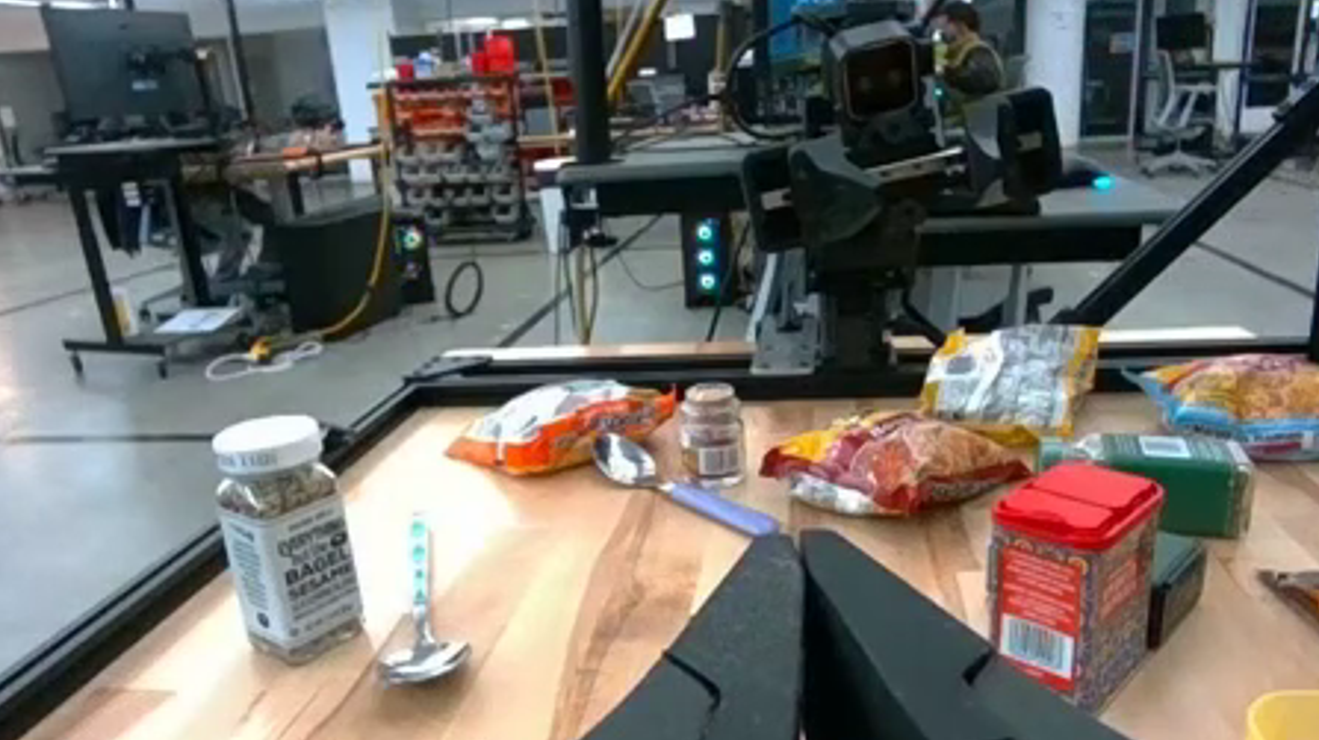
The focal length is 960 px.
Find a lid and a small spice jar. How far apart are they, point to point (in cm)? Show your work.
Lid: pixel (267, 443), depth: about 42.5 cm
Small spice jar: pixel (278, 499), depth: about 42.8 cm
Gap in the image plane: about 2.6 cm
Depth gap = 42.8 - 42.5 = 0.3 cm
Straight-line distance = sqrt(gap in the image plane^2 + depth gap^2) = sqrt(2.6^2 + 0.3^2) = 2.6 cm
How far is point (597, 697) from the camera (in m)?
0.41
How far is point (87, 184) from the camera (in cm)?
382.6
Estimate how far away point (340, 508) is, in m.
0.45
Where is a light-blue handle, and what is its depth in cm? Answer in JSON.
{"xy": [727, 508], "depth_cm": 56.8}
